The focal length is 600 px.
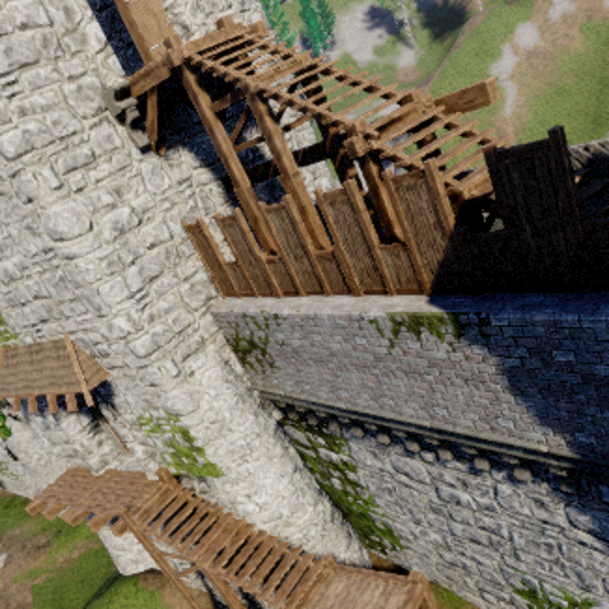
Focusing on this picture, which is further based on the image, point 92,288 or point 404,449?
point 92,288

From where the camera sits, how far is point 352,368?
12.7 meters

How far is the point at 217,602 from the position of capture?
19.8 meters

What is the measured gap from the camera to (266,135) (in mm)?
13241

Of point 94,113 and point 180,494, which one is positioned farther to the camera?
point 180,494

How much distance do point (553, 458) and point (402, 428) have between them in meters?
3.70

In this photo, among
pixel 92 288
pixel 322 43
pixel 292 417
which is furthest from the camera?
pixel 322 43

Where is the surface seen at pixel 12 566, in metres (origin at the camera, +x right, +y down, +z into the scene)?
(-14.77, 13.41, 29.54)

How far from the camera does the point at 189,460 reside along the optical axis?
1684 cm

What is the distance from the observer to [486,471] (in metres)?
11.8

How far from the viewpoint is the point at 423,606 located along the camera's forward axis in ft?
45.7

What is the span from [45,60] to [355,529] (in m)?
15.1

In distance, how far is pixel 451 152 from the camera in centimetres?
1059

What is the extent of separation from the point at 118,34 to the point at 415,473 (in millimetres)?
16810

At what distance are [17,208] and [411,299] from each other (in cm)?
948

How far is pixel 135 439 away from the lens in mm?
17913

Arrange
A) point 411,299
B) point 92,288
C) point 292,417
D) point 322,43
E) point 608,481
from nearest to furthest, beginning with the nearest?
point 608,481, point 411,299, point 92,288, point 292,417, point 322,43

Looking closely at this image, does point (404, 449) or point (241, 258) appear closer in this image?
point (404, 449)

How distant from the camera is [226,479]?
16.5 metres

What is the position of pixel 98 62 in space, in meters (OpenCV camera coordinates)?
(-4.64, -5.30, 15.54)

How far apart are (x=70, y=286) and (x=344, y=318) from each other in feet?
24.1

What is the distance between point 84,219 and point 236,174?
3572 mm

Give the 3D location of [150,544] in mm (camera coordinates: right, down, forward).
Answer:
(-4503, 7078, 16880)
